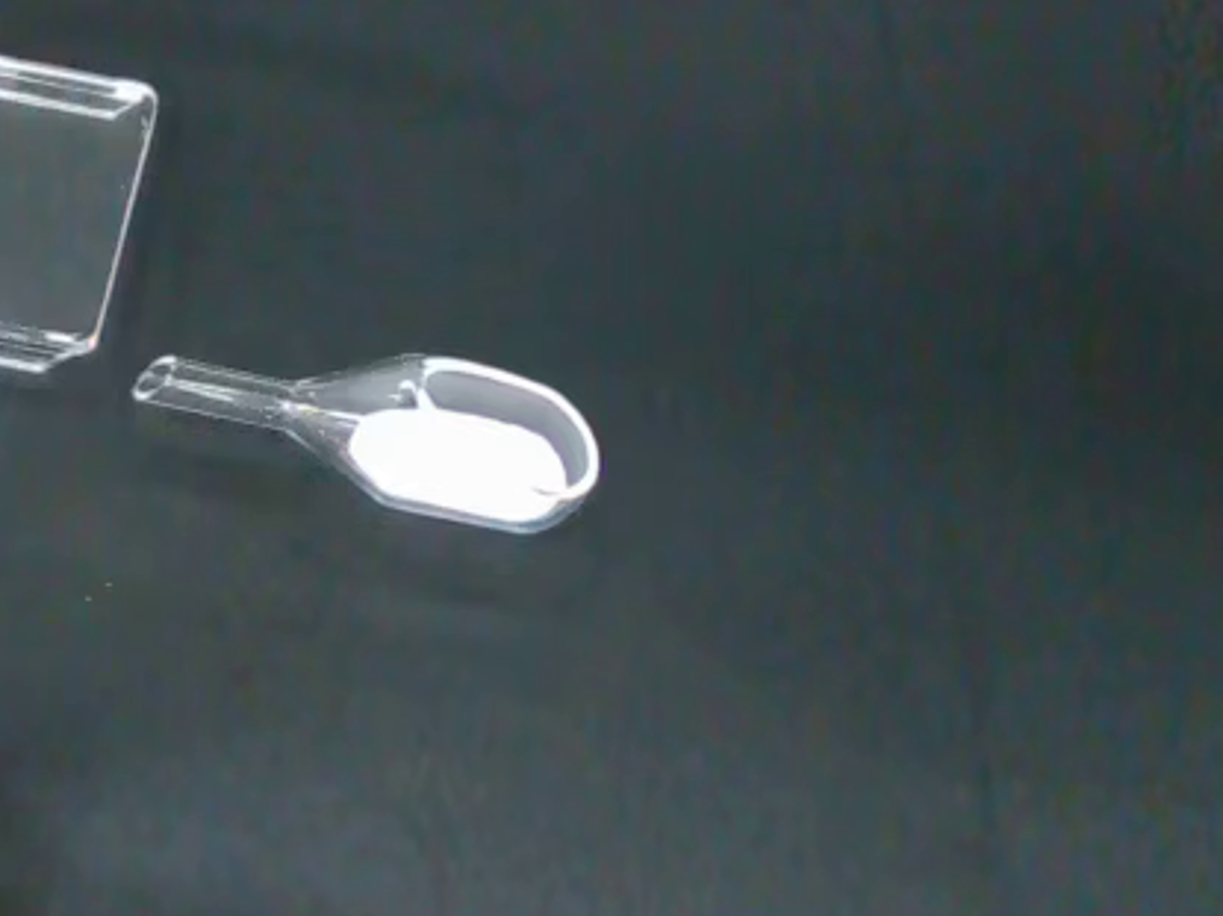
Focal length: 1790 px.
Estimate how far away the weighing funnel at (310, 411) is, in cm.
42.1
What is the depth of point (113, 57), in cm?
48.6
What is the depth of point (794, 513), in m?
0.432
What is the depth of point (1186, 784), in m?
0.406
